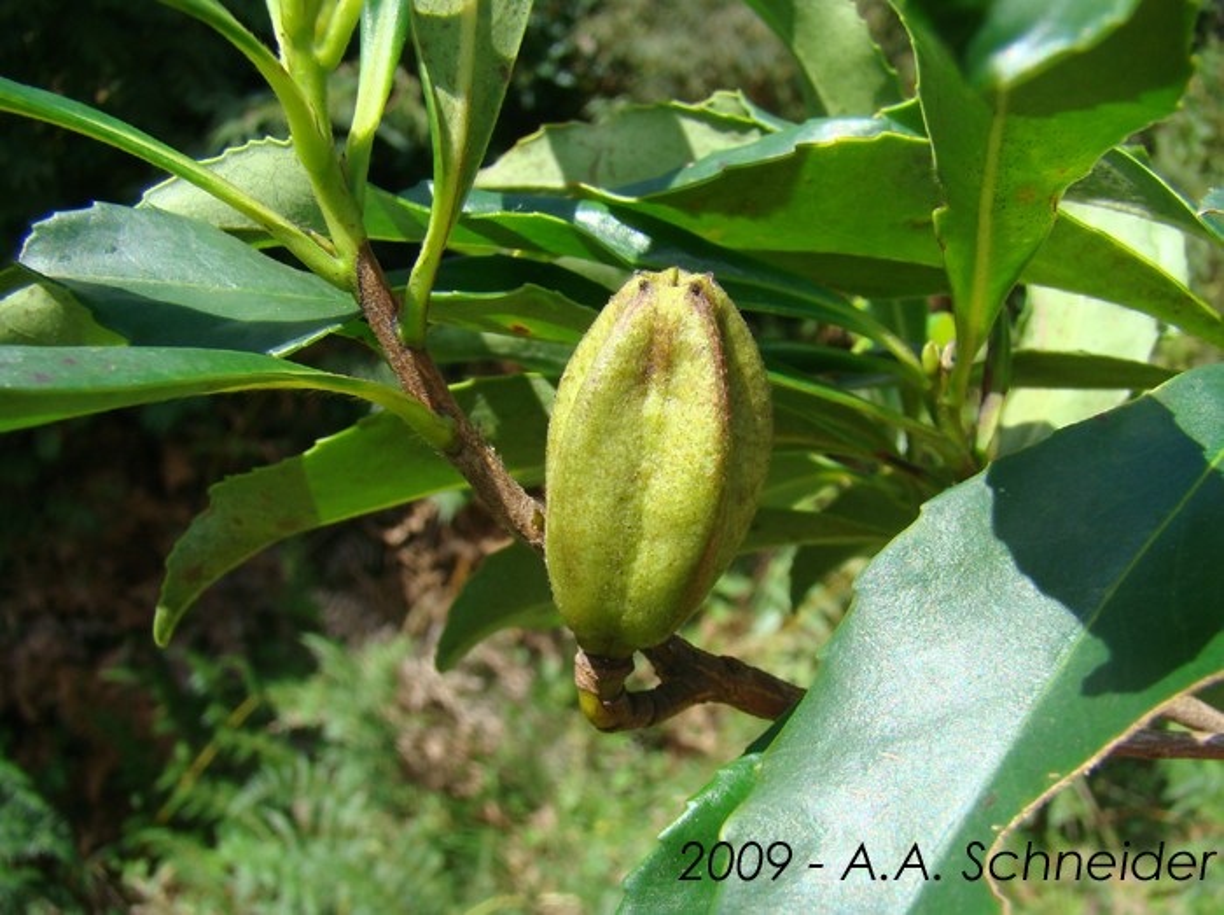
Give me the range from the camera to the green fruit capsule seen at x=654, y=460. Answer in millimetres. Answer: 99
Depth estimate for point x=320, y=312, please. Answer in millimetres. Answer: 113
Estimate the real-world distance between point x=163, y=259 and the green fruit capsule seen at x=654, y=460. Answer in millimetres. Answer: 50
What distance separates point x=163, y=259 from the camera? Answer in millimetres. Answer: 114
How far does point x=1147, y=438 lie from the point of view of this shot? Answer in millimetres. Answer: 106
